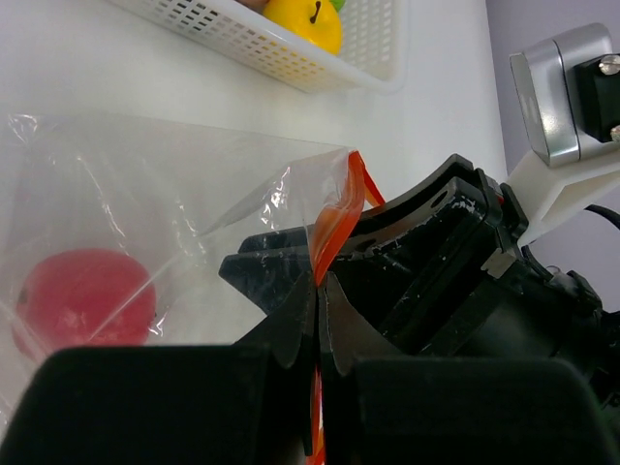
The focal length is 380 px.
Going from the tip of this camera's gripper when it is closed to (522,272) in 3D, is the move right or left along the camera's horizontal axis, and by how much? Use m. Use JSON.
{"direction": "right", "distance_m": 0.066}

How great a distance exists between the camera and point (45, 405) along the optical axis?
1.24 inches

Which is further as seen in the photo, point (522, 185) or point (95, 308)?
point (95, 308)

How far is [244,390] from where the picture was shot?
0.108ft

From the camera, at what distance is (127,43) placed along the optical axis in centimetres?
31.3

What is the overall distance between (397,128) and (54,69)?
1.286 ft

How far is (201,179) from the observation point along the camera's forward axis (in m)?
0.339

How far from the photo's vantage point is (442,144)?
1.919ft

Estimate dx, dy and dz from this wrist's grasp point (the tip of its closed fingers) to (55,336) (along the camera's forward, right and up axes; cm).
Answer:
(8.9, -16.6, -4.7)

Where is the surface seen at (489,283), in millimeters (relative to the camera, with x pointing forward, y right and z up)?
(126, 59, -17)

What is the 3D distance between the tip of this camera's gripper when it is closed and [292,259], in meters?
0.020

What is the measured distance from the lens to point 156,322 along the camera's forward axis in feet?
0.963

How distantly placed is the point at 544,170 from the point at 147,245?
0.898 ft

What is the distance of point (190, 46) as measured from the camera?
0.347 metres

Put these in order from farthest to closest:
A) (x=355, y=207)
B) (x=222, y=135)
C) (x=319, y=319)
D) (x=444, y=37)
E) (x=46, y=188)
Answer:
(x=444, y=37), (x=222, y=135), (x=46, y=188), (x=355, y=207), (x=319, y=319)

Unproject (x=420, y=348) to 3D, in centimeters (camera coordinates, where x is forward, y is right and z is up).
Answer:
(14.6, 4.1, -4.5)

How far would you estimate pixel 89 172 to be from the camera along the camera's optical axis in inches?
11.23

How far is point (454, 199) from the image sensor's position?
128mm

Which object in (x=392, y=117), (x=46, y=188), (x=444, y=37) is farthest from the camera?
(x=444, y=37)

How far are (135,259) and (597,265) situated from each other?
70.9 cm

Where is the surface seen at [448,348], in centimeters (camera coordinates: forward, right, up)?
(13.9, 4.9, -4.2)

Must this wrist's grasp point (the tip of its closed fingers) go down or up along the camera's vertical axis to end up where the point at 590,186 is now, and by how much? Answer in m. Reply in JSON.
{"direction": "up", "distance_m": 0.035}

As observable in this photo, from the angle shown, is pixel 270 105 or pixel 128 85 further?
pixel 270 105

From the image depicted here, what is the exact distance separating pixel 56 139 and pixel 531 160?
1.001 ft

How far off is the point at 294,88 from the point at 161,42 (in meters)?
0.142

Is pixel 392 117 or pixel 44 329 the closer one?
pixel 44 329

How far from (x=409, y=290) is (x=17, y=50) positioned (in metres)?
0.315
